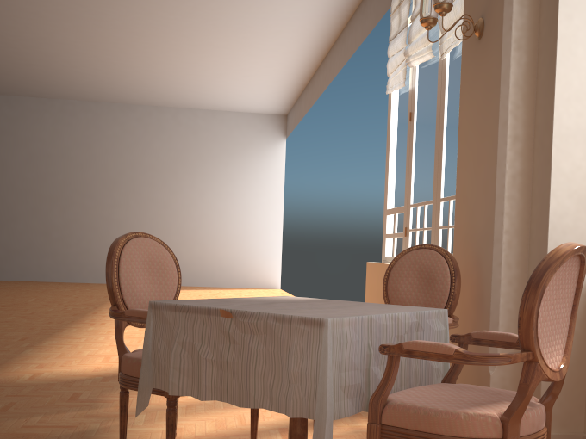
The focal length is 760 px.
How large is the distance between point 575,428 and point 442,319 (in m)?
0.85

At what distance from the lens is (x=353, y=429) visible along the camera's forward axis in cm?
371

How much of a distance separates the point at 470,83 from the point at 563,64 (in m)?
0.62

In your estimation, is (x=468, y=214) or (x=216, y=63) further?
(x=216, y=63)

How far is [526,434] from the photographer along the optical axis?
2160 millimetres

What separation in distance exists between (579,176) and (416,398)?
1.35 m

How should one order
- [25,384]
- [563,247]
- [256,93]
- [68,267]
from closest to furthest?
[563,247] → [25,384] → [256,93] → [68,267]

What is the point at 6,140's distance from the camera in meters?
17.0

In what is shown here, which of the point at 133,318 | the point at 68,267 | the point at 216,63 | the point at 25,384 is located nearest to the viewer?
the point at 133,318

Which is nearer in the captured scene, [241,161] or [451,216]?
[451,216]

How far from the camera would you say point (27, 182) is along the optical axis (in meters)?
17.0

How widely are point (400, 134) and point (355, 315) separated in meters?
4.83

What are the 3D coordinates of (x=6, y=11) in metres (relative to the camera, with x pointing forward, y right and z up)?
(10.88, -3.90, 2.83)

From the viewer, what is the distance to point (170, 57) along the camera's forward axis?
12.9 meters

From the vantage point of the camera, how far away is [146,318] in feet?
9.61

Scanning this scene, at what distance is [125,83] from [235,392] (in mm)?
13534

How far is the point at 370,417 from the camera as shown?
228 centimetres

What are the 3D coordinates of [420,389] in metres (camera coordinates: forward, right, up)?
(2.47, 0.42, -0.56)

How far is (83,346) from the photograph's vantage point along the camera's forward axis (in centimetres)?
651

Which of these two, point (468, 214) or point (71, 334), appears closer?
point (468, 214)

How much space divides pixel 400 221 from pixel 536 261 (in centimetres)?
367

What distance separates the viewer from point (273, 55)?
12459 millimetres

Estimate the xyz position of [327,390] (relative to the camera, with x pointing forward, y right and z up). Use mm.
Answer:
(2198, 101, -498)
